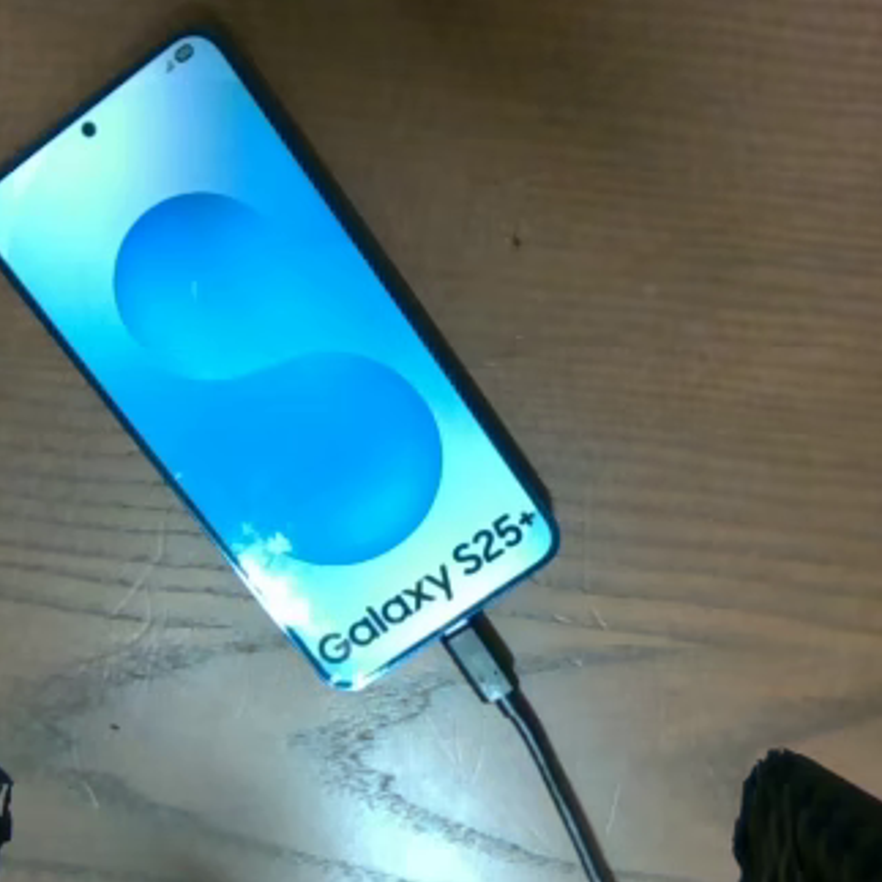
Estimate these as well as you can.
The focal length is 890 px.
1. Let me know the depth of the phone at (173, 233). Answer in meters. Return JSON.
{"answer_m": 0.212}
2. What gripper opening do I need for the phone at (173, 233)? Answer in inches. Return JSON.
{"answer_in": 2.9}
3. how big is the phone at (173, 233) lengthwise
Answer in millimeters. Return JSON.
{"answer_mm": 156}
